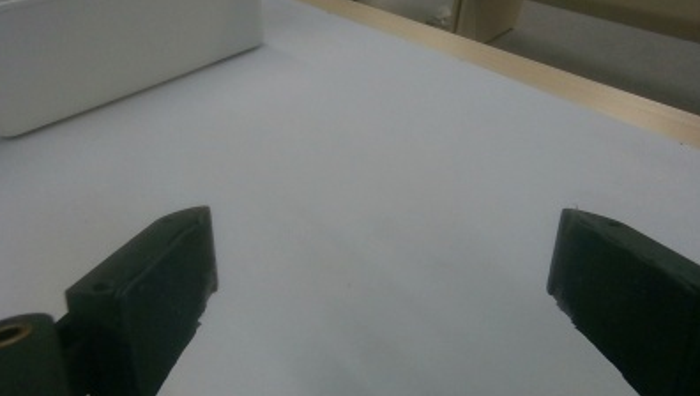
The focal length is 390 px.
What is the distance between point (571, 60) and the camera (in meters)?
1.840

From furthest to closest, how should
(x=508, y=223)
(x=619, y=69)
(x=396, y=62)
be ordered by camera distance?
(x=619, y=69), (x=396, y=62), (x=508, y=223)

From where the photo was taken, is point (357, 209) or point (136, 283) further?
point (357, 209)

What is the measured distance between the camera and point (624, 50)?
6.270 ft

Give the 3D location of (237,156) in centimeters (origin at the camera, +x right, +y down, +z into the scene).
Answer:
(-8.5, -3.1, 28.9)

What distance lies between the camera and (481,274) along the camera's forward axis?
21.4 centimetres

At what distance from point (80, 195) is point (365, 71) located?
263 millimetres

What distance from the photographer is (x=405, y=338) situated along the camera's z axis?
0.623 ft

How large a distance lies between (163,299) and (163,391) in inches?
5.31

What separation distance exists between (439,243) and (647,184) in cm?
15.8

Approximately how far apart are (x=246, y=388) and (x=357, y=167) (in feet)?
0.526

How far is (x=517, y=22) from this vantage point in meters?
2.143

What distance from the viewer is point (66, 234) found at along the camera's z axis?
23.7 cm

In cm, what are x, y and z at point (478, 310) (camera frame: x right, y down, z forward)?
(6.6, 5.8, 19.9)

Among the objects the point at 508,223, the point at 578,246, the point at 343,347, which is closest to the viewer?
the point at 578,246

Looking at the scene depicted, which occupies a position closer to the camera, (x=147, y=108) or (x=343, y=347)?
(x=343, y=347)

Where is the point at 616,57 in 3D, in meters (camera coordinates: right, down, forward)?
(1.291, -0.682, 1.862)

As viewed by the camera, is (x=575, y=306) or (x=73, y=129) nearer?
(x=575, y=306)

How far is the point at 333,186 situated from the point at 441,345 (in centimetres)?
12.5

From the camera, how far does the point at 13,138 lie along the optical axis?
30.5cm

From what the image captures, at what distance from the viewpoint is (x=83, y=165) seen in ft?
0.929

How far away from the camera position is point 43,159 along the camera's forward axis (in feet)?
0.942

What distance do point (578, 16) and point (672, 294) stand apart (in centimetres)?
271.6
